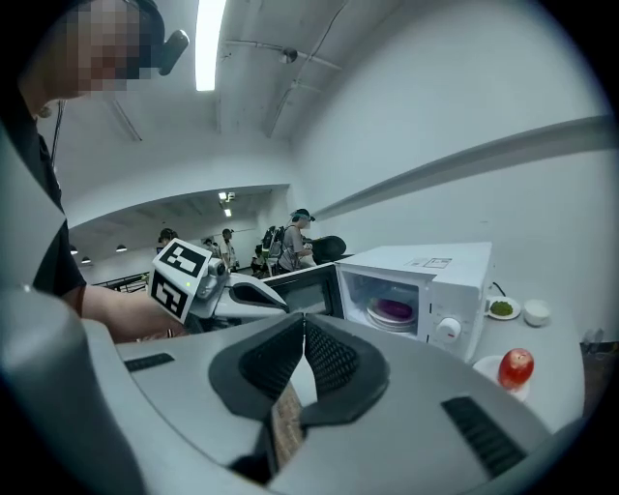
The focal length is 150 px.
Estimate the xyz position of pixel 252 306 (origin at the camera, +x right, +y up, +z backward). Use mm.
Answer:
(-74, -86, -185)

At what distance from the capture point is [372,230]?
1.635 meters

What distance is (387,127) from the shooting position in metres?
1.018

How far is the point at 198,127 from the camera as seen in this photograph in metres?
1.853

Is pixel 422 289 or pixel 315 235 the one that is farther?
pixel 315 235

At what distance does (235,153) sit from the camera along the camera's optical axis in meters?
2.208

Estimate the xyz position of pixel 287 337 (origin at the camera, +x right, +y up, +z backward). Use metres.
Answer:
(-0.012, -0.061, -0.085)

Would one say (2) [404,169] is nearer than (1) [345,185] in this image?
Yes

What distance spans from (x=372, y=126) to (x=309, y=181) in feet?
4.655

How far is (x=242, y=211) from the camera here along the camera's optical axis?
478.5 cm

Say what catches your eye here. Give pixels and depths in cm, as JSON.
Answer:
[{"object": "eggplant", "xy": [394, 310], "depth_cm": 39.9}]

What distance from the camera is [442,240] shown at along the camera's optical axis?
961 mm

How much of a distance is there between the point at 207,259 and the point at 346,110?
2.034 meters

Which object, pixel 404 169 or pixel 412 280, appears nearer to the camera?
pixel 412 280

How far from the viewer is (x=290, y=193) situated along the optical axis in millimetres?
2747

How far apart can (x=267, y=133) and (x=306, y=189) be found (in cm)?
141.5

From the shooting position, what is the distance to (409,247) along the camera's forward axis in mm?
463

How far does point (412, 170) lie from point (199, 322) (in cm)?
151.4
